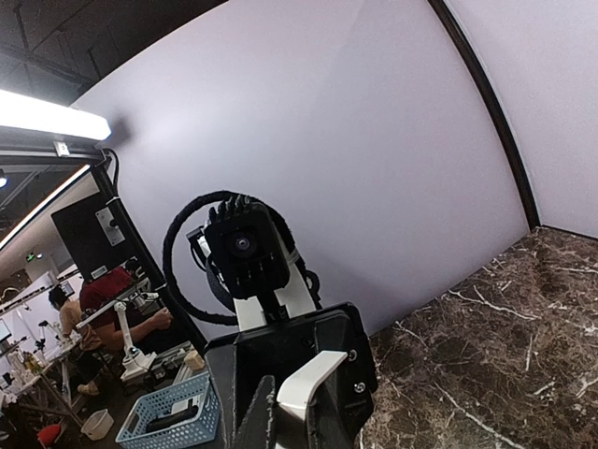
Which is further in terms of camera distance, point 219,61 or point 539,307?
point 219,61

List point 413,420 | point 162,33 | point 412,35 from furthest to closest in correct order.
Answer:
1. point 162,33
2. point 412,35
3. point 413,420

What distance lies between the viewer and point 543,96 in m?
0.546

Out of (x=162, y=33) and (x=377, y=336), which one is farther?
(x=162, y=33)

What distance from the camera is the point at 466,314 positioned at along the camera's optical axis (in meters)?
0.625

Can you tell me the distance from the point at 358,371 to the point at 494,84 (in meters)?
0.872

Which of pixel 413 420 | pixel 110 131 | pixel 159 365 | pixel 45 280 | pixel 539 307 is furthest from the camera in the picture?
pixel 45 280

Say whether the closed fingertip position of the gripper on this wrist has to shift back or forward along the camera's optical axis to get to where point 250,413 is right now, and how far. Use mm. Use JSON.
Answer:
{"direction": "back", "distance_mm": 24}

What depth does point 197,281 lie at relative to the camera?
0.784 metres

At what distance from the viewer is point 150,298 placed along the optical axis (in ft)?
3.113

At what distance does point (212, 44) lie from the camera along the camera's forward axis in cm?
69.0

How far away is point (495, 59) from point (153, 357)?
165.2cm

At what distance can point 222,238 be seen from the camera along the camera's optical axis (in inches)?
6.56

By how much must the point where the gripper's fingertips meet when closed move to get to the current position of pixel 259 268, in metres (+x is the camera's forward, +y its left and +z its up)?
(0.079, 0.017, 0.028)

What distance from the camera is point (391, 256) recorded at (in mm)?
783

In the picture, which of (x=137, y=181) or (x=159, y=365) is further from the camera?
(x=159, y=365)

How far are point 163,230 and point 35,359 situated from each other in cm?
305.4

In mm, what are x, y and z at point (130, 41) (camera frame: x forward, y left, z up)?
(2657, 1656, 1900)

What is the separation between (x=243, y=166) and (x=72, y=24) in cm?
280.2

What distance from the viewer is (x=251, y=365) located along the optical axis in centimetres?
17.7

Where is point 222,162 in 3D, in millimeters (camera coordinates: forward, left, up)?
(739, 160, 149)

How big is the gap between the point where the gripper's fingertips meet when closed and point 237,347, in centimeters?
8.8

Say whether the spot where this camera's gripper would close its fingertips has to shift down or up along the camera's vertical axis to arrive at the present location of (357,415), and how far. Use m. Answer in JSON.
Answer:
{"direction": "down", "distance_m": 0.053}

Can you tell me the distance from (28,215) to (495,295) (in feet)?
18.782

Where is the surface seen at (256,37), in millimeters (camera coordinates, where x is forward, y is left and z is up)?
(692, 83, 460)

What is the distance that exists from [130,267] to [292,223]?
0.543 meters

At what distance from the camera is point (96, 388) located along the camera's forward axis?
267.7cm
